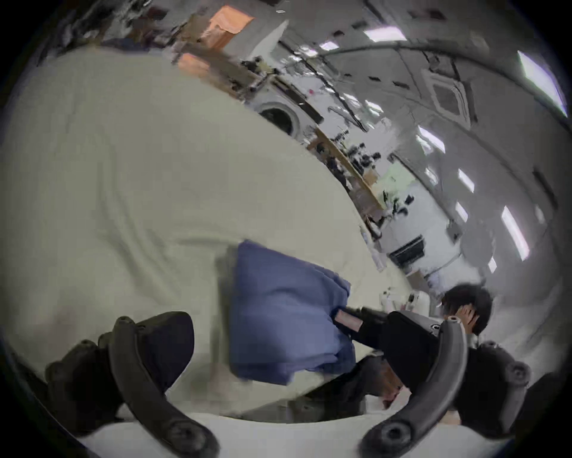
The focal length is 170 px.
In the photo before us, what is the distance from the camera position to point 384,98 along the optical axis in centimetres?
524.5

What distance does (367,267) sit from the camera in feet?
1.920

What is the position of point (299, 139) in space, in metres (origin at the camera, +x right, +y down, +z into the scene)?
(0.122, -0.823, 1.407)

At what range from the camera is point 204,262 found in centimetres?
16.3

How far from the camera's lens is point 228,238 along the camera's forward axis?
0.673 ft

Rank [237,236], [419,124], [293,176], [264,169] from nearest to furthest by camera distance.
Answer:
[237,236]
[264,169]
[293,176]
[419,124]

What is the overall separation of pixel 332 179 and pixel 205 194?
97.7 cm

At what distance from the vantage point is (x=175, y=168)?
0.651 ft

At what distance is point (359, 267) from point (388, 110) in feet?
26.734

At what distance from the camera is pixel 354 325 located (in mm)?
201

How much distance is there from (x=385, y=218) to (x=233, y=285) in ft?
14.909

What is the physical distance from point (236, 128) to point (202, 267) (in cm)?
45.4

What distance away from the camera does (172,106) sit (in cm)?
26.8

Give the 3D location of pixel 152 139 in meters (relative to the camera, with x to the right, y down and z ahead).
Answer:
(-0.213, -0.144, 0.189)

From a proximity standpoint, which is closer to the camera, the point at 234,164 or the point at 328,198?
the point at 234,164

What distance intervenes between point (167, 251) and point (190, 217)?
0.055 metres

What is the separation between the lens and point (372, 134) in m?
5.461

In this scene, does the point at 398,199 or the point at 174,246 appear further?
the point at 398,199

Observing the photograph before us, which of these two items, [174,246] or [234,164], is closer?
[174,246]

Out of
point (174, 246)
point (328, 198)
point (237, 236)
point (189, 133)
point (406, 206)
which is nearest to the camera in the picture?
point (174, 246)

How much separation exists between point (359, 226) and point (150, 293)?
36.56 inches

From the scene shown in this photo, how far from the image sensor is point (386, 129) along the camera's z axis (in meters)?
5.088

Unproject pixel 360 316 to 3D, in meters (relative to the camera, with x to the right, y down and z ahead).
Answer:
(0.105, 0.124, 0.207)
